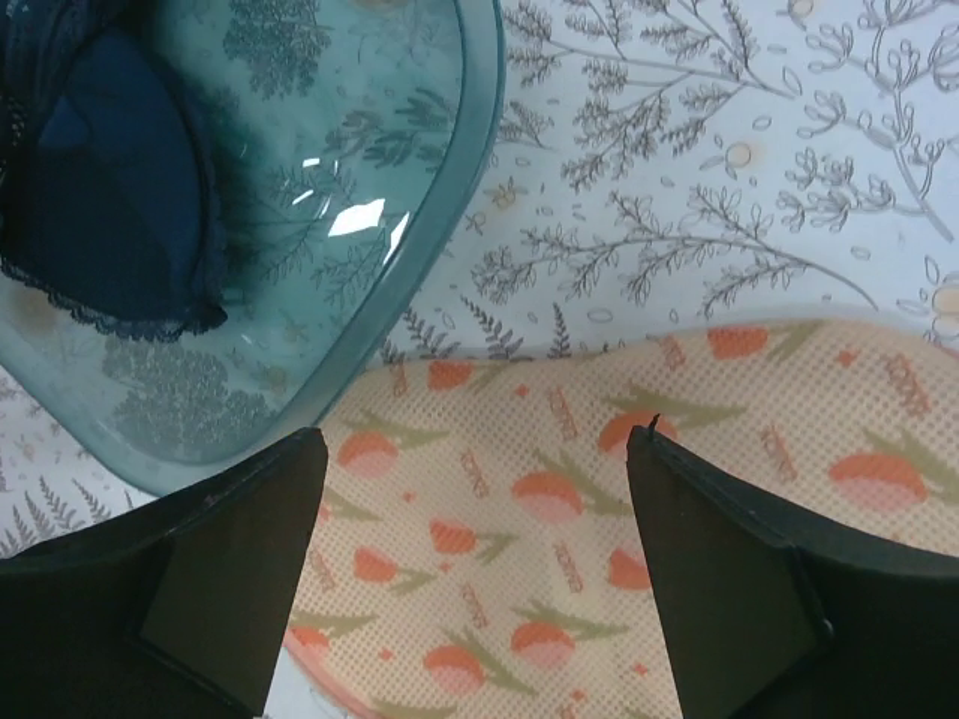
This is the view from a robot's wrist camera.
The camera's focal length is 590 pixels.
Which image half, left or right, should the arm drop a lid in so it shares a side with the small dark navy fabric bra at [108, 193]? Left.
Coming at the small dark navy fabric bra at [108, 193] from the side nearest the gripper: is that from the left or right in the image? Right.
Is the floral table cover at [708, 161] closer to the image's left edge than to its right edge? No.
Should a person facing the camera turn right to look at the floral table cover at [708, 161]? No.
